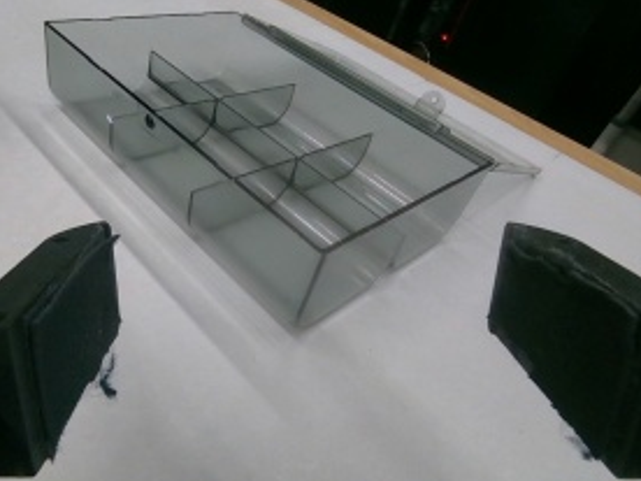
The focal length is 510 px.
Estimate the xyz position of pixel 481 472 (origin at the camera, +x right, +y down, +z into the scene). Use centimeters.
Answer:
(5.1, 7.4, 16.7)

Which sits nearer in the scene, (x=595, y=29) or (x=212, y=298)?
(x=212, y=298)

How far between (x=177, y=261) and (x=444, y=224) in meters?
0.124

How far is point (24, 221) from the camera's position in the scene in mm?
186

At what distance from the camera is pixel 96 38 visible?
0.800ft

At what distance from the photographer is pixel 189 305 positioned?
181mm

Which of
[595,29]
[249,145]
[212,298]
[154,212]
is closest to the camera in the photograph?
[212,298]

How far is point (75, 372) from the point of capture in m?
0.073

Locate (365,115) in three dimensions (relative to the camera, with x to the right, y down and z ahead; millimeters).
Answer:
(23, -66, 271)

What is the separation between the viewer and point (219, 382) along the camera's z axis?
161mm

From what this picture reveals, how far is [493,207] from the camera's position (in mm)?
302

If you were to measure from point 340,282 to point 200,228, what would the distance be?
0.195 feet

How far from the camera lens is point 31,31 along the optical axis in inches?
12.09

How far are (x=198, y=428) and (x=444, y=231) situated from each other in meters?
0.152

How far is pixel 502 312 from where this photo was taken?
9.5 centimetres

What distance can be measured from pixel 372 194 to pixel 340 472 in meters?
0.149

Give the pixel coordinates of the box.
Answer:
[272, 156]

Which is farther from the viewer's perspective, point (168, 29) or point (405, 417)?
point (168, 29)
